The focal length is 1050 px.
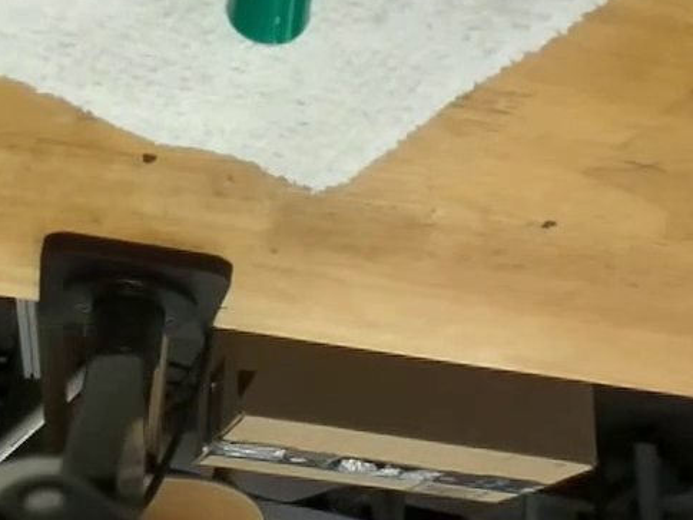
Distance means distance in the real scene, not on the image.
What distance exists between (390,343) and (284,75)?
251 millimetres

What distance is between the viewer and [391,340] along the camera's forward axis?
49.2 cm

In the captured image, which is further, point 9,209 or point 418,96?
point 9,209

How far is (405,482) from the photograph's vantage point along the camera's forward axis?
1042 millimetres

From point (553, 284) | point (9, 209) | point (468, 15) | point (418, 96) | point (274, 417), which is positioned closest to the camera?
point (468, 15)

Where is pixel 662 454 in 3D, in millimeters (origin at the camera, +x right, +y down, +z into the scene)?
(889, 556, 3126)

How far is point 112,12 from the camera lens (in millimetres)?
241

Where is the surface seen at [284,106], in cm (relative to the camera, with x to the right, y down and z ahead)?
(-1.7, -4.0, 27.6)

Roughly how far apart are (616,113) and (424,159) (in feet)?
0.199

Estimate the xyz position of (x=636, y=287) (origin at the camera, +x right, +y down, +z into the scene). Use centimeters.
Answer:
(11.1, 1.0, 42.4)

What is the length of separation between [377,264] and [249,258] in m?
0.050

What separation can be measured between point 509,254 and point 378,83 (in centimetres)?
15.4

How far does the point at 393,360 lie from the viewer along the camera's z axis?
3.087 ft

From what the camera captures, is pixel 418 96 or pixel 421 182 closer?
pixel 418 96

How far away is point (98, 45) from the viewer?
25.3 centimetres

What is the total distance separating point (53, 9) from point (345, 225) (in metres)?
0.168

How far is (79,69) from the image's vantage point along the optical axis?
0.867 ft

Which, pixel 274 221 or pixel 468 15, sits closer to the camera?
pixel 468 15

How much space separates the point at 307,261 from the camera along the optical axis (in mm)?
418

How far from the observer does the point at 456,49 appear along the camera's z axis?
0.248 metres

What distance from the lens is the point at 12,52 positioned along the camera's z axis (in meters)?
0.260

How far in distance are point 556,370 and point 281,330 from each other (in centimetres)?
13.4

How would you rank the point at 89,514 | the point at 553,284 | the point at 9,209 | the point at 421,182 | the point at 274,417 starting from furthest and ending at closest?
the point at 274,417, the point at 553,284, the point at 9,209, the point at 421,182, the point at 89,514
